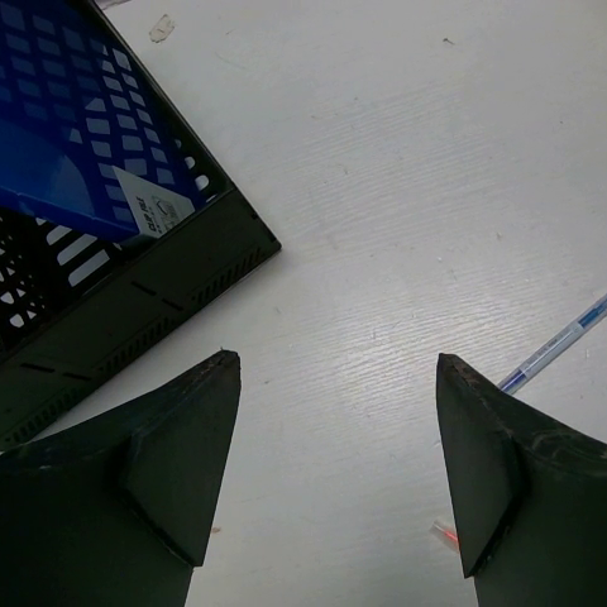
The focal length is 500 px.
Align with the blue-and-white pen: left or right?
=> right
